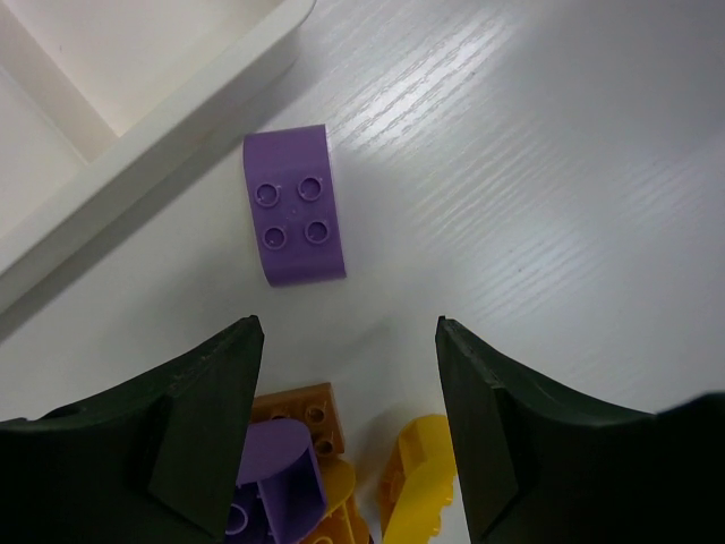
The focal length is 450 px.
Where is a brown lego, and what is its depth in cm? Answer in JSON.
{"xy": [308, 405], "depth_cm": 19.3}
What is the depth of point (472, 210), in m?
0.187
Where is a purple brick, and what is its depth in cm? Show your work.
Location: (288, 172)
Edge pixels: (282, 131), (303, 281)
Span in pixels = sqrt((303 - 282)^2 + (281 - 131)^2) = 151 px
Actual span ≈ 5.9 cm
Distance from the camera = focal length * actual span / span in pixels = 450 * 5.9 / 151 = 17.6 cm
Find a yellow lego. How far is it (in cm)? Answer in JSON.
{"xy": [416, 484], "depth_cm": 18.0}
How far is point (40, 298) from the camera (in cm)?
18.7
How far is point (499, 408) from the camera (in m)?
0.082
